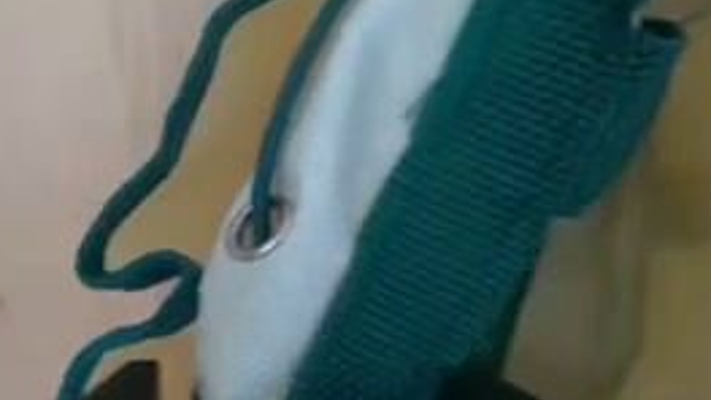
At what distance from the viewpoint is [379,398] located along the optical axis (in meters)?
0.095

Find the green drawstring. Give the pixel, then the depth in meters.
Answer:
(144, 268), 0.200 meters

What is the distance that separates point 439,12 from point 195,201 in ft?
0.380

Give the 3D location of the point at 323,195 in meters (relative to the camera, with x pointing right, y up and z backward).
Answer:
(-0.004, 0.000, -0.097)

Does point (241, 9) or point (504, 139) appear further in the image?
point (241, 9)

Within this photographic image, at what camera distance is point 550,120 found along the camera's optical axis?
99 mm

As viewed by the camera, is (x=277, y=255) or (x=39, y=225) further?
(x=39, y=225)

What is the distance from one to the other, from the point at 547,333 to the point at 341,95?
5.88 inches

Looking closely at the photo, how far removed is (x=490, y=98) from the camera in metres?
0.098

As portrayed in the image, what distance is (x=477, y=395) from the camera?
0.320ft

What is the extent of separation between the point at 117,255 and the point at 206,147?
0.033 meters

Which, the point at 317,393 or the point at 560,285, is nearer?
the point at 317,393

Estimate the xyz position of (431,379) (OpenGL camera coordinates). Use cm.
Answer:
(0.8, -2.0, -9.7)

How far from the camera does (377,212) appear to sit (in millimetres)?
97

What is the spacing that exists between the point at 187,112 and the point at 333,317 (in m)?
0.121

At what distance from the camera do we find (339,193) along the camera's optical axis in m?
0.098

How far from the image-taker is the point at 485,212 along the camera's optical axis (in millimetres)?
98

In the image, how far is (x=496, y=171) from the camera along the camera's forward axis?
0.321ft
